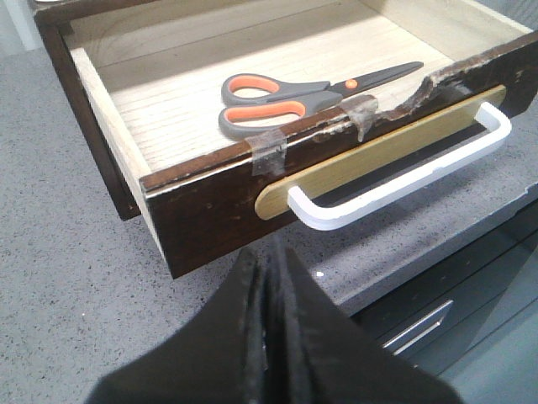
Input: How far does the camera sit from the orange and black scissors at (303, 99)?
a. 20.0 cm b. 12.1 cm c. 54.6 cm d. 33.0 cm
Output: d.
